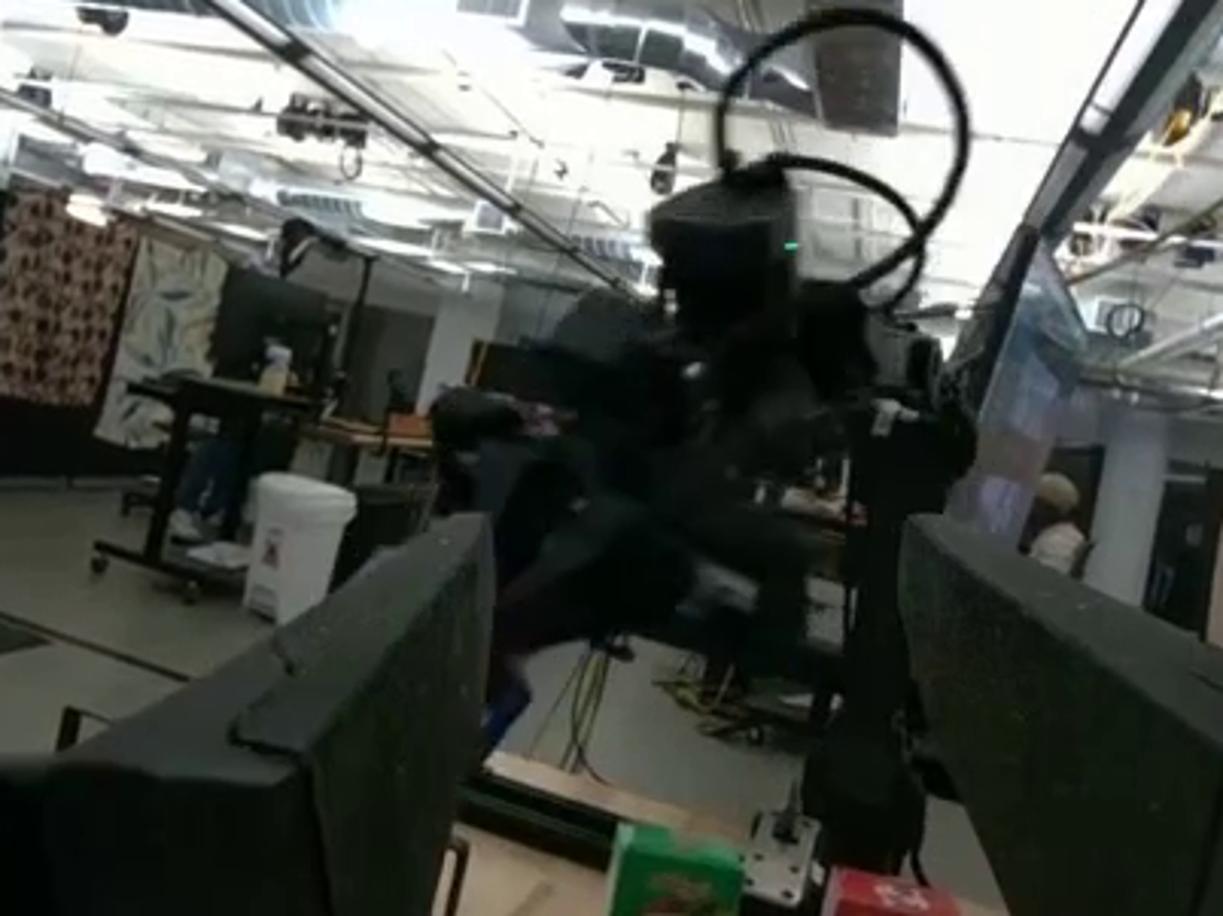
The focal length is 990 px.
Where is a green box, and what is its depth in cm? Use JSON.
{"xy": [673, 871], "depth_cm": 55.6}
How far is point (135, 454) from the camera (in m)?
5.851
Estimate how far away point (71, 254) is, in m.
5.361
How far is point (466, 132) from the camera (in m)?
5.384
